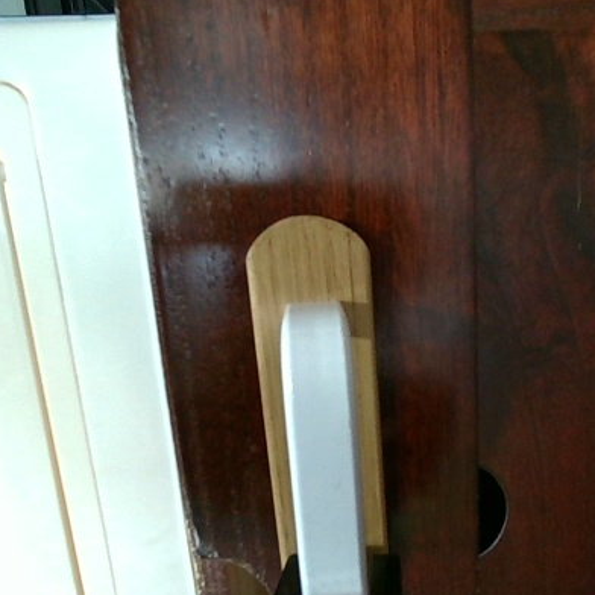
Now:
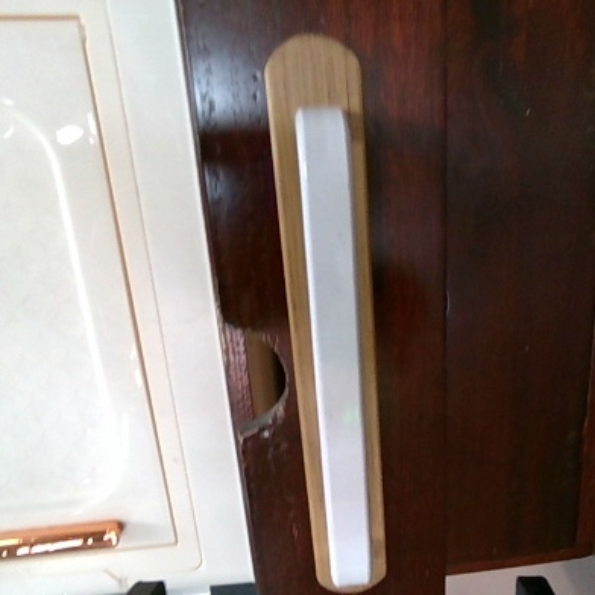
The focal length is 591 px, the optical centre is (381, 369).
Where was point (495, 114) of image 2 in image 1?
[570, 263]
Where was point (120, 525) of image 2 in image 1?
out of view
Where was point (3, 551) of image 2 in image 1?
out of view
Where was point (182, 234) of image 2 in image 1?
[140, 431]
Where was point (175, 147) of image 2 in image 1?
[129, 318]
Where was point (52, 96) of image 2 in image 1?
out of view
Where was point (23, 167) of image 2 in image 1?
out of view
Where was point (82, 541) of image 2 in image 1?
out of view
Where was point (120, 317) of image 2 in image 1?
[53, 542]
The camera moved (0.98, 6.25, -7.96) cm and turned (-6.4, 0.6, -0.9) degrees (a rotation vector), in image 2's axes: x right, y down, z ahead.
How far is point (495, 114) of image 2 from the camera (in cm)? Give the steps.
Same point in image 1: (570, 263)
Lens distortion: small
With the camera's turn undone = (570, 263) rotated by (6.4, -0.6, 0.9) degrees = (570, 197)
Shift in y = 197 - 114 = 83 px
Pixels from centre = 197 - 369 = -172 px
Depth = (focal length * move down - pixels from centre * move ahead) / shift = (591 * 6.25 - (-172) * (-7.96)) / 83 = (3693.75 - 1369.12) / 83 = 2324.63 / 83 = 28.0 cm
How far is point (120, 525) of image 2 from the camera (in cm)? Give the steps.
Same point in image 1: out of view, so can't triangulate
Depth ~ 33.4 cm
